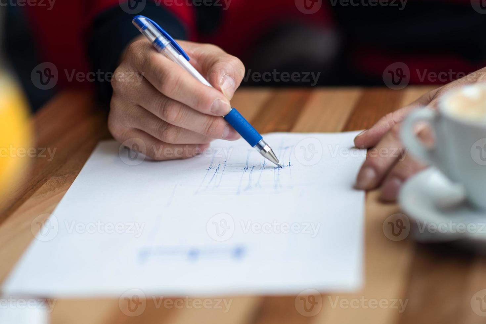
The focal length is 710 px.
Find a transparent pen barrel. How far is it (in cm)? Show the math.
Position in the image: (183, 62)
Edge pixels: (164, 47), (211, 86)
Apparent size = sqrt((211 - 164)^2 + (86 - 47)^2) = 61 px
Physical size: about 4.1 cm
Depth = focal length * physical size / apparent size = 710 * 4.1 / 61 = 47.7 cm
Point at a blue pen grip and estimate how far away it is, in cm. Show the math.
Position in the image: (243, 127)
Edge pixels: (229, 111), (257, 142)
Apparent size = sqrt((257 - 229)^2 + (142 - 111)^2) = 42 px
Physical size: about 2.8 cm
Depth = focal length * physical size / apparent size = 710 * 2.8 / 42 = 47.3 cm
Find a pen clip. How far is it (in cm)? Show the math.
Position in the image: (165, 36)
Edge pixels: (139, 14), (188, 57)
Apparent size = sqrt((188 - 139)^2 + (57 - 14)^2) = 65 px
Physical size: about 4.4 cm
Depth = focal length * physical size / apparent size = 710 * 4.4 / 65 = 48.1 cm
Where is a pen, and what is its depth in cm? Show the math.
Position in the image: (184, 62)
Edge pixels: (137, 15), (281, 165)
Apparent size = sqrt((281 - 137)^2 + (165 - 15)^2) = 208 px
Physical size: about 13.9 cm
Depth = focal length * physical size / apparent size = 710 * 13.9 / 208 = 47.4 cm
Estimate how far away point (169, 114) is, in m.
0.477
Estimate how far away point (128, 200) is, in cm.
44.3
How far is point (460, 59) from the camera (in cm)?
66.6
